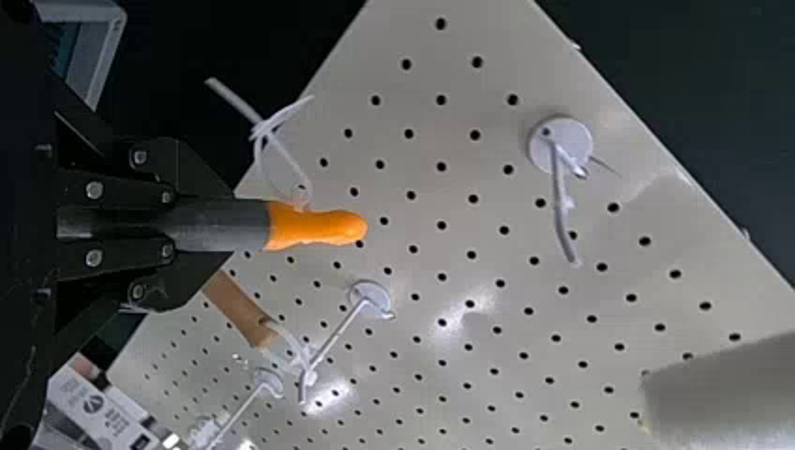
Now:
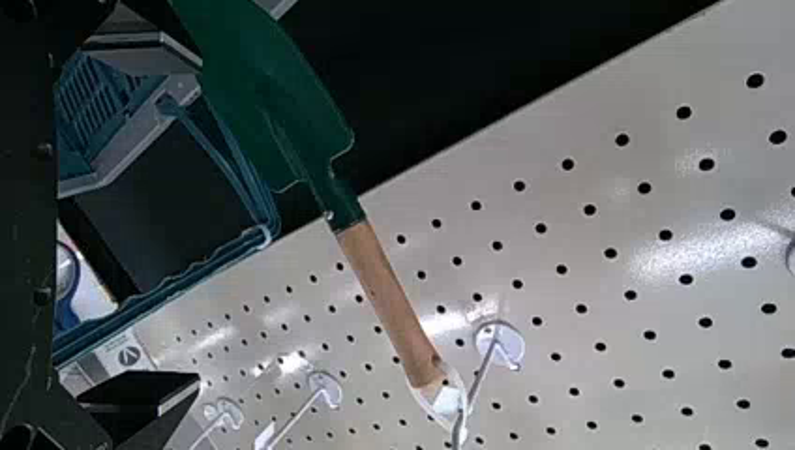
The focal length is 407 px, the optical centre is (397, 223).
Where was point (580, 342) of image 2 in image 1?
[425, 278]
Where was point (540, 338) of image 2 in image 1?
[397, 284]
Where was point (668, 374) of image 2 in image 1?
[500, 283]
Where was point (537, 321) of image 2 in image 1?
[387, 271]
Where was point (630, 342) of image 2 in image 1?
[460, 265]
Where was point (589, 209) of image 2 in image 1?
[380, 164]
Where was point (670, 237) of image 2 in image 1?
[445, 167]
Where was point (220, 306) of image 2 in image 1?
[164, 337]
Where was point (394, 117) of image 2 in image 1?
[218, 136]
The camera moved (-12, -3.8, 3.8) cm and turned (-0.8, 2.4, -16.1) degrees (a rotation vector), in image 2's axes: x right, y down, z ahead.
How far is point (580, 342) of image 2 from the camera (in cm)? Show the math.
Same point in image 1: (425, 278)
Lens distortion: small
Corrected for the turn = (425, 278) rotated by (0.8, -2.4, 16.1) degrees = (393, 275)
Disparity in x = 393 − 580 = -187 px
Pixels from centre = 393 − 397 = -4 px
Depth = (focal length × move right − pixels from centre × move ahead) / disparity = (407 × (-12) − (-4) × 3.8) / (-187) = (-4884 − (-15.2)) / (-187) = -4868.8 / (-187) = 26.0 cm
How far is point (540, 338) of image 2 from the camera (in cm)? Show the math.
Same point in image 1: (397, 284)
Lens distortion: small
Corrected for the turn = (397, 284) rotated by (0.8, -2.4, 16.1) degrees = (364, 274)
Disparity in x = 364 − 540 = -176 px
Pixels from centre = 364 − 397 = -33 px
Depth = (focal length × move right − pixels from centre × move ahead) / disparity = (407 × (-12) − (-33) × 3.8) / (-176) = (-4884 − (-125.4)) / (-176) = -4758.6 / (-176) = 27.0 cm
